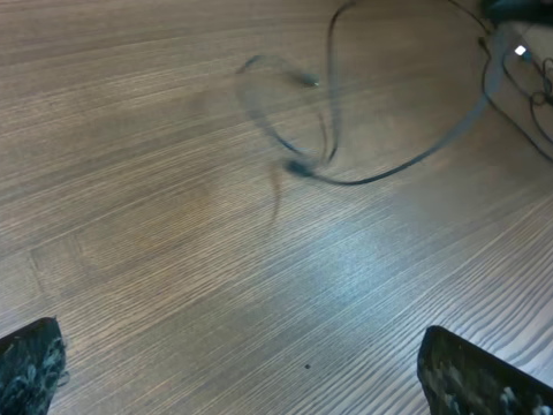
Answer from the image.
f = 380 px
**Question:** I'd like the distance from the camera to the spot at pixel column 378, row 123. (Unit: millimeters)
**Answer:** 529

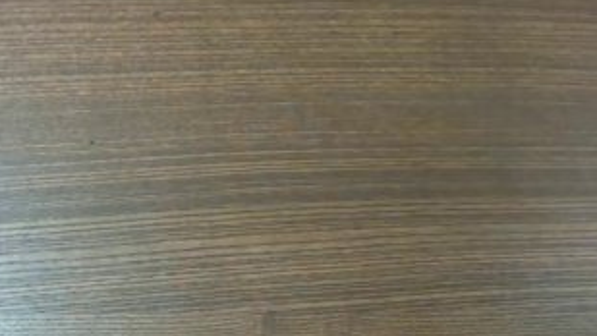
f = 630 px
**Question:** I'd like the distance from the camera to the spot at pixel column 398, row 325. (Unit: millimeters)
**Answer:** 262

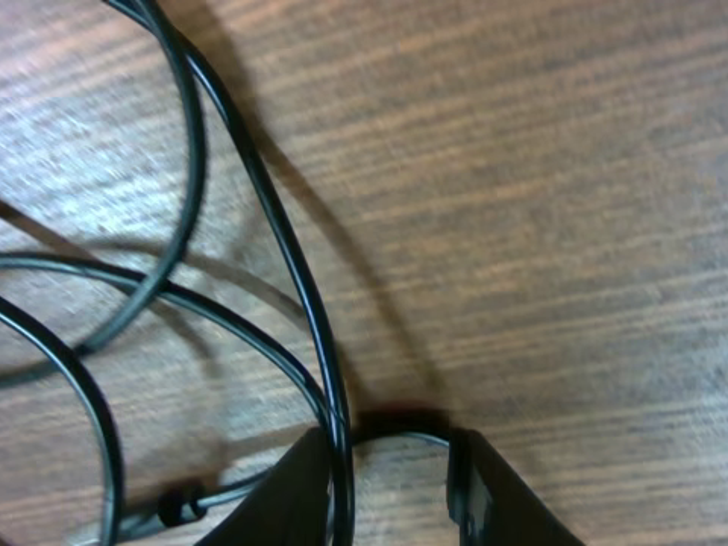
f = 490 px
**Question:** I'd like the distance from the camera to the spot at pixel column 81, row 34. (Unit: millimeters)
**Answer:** 97

